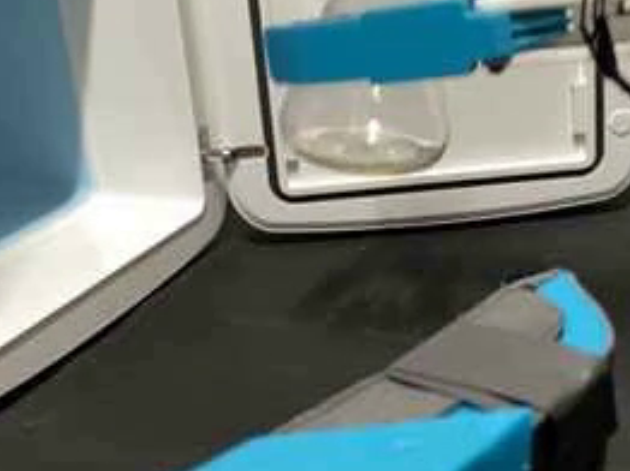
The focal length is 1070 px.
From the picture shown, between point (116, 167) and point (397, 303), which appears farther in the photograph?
point (116, 167)

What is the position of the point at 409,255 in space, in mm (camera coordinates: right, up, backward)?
(58, -12, -648)

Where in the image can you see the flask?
(371, 123)

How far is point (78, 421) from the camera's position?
50.5 cm

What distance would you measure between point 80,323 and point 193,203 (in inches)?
5.22

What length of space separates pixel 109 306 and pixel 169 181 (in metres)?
0.117

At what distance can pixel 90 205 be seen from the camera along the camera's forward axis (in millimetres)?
700

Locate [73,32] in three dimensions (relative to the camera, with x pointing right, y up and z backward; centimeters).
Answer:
(-14.7, 12.5, -66.8)

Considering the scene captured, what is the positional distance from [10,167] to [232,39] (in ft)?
0.611

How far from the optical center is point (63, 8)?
664 mm

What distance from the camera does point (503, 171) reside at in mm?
678

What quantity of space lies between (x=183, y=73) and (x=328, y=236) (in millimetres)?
138

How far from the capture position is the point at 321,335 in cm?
56.1

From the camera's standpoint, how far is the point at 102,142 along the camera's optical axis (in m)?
0.691

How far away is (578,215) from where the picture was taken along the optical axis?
2.235 ft

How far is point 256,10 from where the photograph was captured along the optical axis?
640mm
